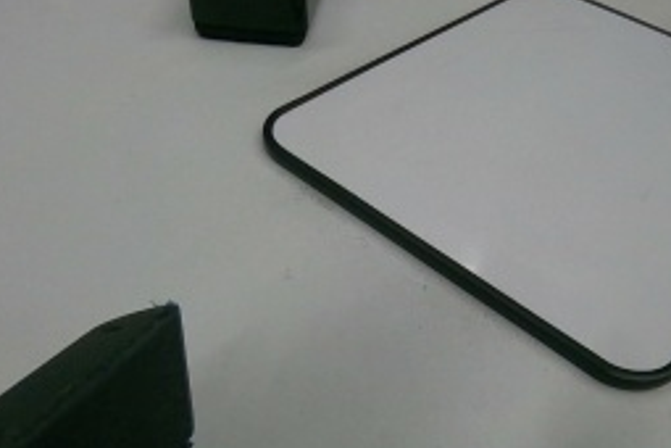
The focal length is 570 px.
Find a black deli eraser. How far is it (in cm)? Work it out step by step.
Location: (251, 3)
Endpoints: (190, 7), (311, 7)
Span in the image = 311 - 190 = 121 px
Actual span ~ 5.0 cm
Distance = focal length * actual span / span in the image = 570 * 5.0 / 121 = 23.6 cm
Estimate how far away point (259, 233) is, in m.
0.179
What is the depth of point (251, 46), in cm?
25.0
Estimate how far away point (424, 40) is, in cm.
26.1
